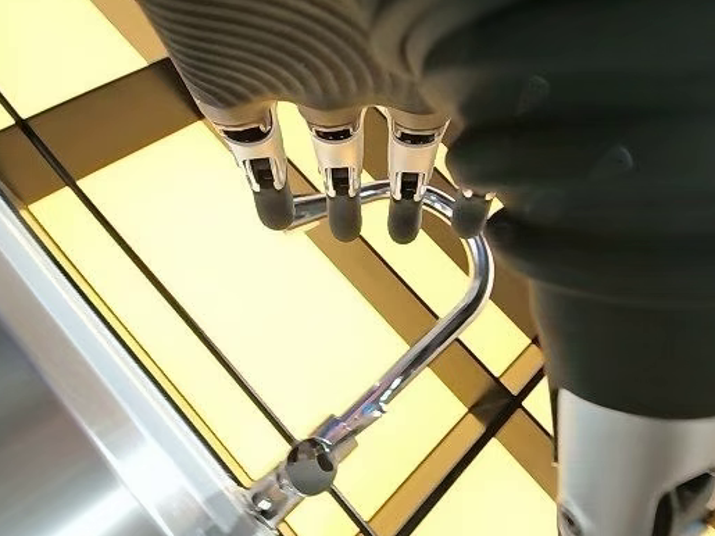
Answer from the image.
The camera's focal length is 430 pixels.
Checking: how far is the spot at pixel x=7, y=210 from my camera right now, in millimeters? 498
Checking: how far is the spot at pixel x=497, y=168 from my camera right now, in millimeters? 65
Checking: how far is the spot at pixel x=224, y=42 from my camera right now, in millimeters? 80
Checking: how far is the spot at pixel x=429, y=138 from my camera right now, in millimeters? 158
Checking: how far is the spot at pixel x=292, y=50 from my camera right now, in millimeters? 78
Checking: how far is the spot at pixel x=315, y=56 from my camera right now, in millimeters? 78
